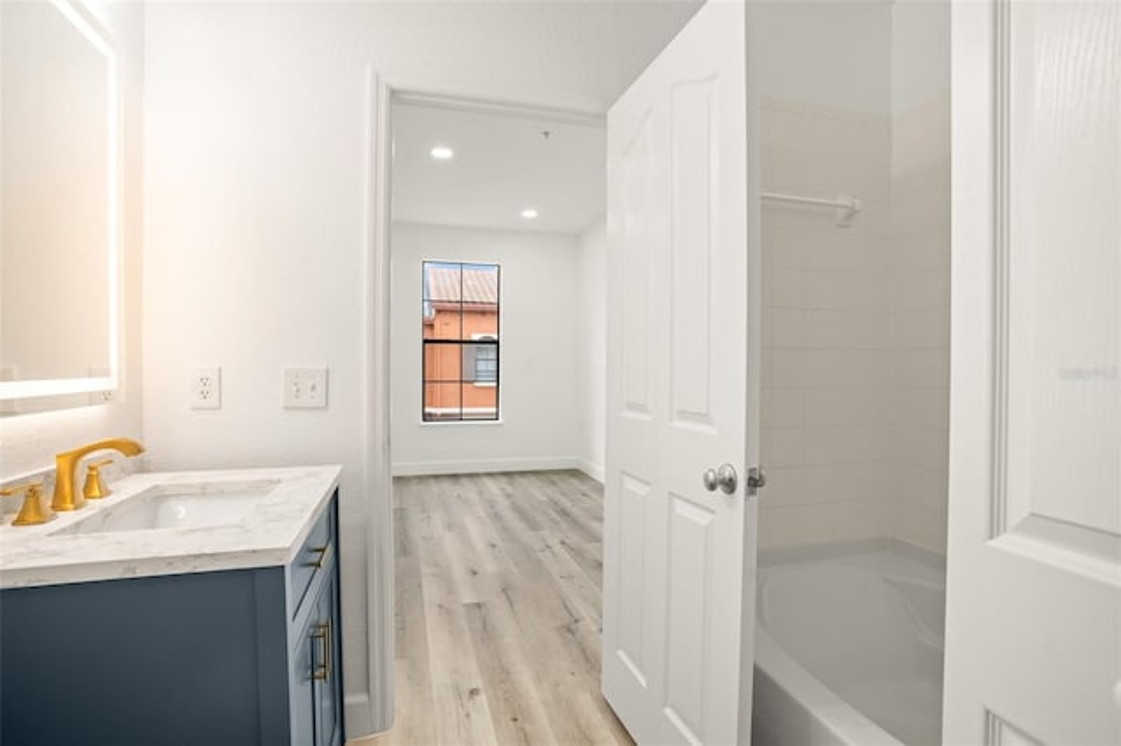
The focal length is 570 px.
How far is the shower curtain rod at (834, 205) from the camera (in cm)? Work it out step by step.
Opposite edges: (761, 192), (853, 222)
Actual size ~ 35.2 cm
Size in the image = sqrt((853 - 761)**2 + (222 - 192)**2) = 97 px
Depth = focal length * actual size / size in the image = 570 * 35.2 / 97 = 206.8 cm
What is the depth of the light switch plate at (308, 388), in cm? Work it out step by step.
Opposite edges: (282, 388), (328, 388)
Actual size ~ 14.0 cm
Size in the image = 328 - 282 = 46 px
Depth = focal length * actual size / size in the image = 570 * 14.0 / 46 = 173.5 cm
